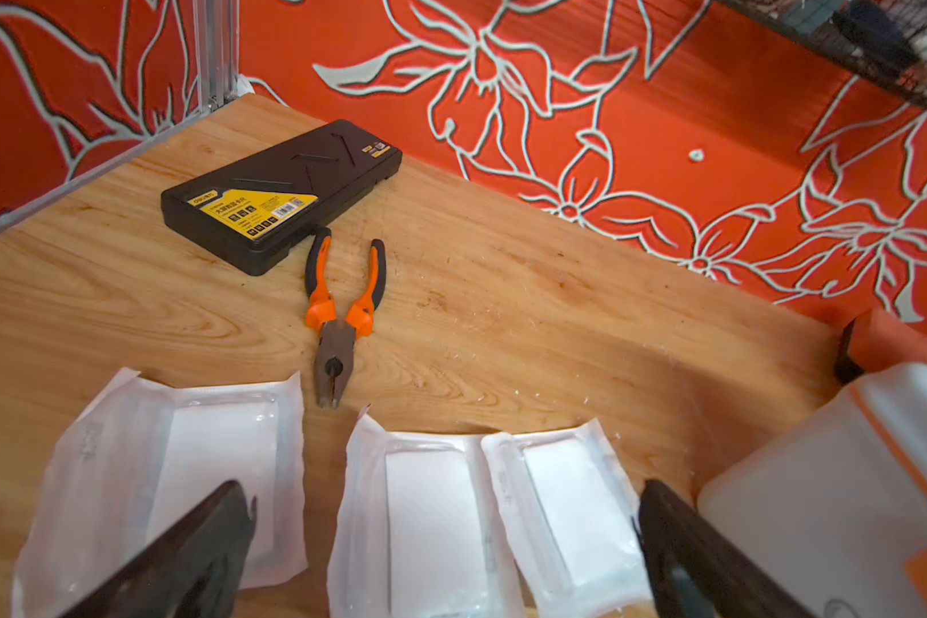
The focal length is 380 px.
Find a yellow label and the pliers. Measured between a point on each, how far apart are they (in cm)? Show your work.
Yellow label: pixel (251, 210), depth ≈ 29.8 cm
Pliers: pixel (338, 331), depth ≈ 25.8 cm
Offset across the image ≈ 11.5 cm
Depth offset = 29.8 − 25.8 = 4.0 cm
Total distance = √(offset across the image² + depth offset²) = √(11.5² + 4.0²) = 12.2 cm
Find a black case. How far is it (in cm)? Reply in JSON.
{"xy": [322, 165], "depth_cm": 38.0}
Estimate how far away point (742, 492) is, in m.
0.251
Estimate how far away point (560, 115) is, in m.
0.494
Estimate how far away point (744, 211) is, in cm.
54.8
